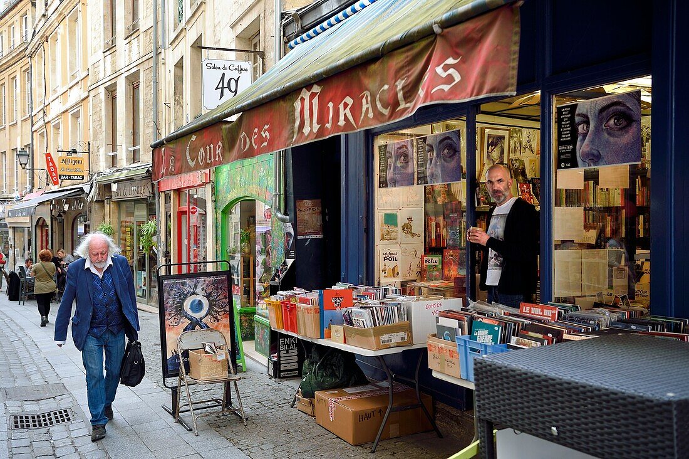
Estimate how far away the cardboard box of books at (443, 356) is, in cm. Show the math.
Endpoints: (429, 336), (460, 378)
Real size: about 33.7 cm
Size in the image = sqrt((460 - 429)^2 + (378 - 336)^2) = 52 px
Focal length: about 620 px
Distance = focal length * real size / size in the image = 620 * 33.7 / 52 = 401.8 cm
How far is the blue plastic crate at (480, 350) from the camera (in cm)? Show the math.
Endpoints: (457, 350), (508, 350)
Real size: about 31.2 cm
Size in the image = 508 - 457 = 51 px
Distance = focal length * real size / size in the image = 620 * 31.2 / 51 = 379.3 cm
